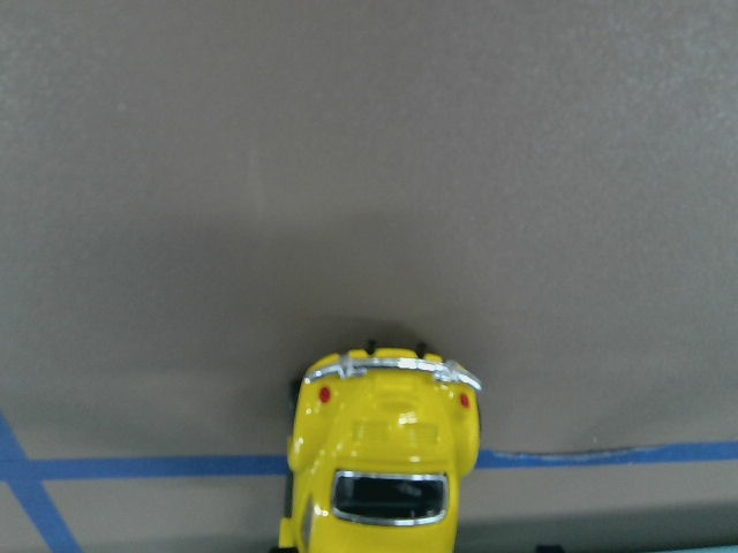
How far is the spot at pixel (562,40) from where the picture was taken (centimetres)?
Roughly 10.0 centimetres.

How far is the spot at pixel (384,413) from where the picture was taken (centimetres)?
Roughly 12.2 centimetres.

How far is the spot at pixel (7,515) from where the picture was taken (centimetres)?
Roughly 17.7 centimetres.

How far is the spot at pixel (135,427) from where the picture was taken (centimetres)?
Roughly 15.6 centimetres.

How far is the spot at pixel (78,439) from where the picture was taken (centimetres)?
Roughly 15.7 centimetres.

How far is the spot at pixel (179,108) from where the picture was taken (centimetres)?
Roughly 10.4 centimetres.

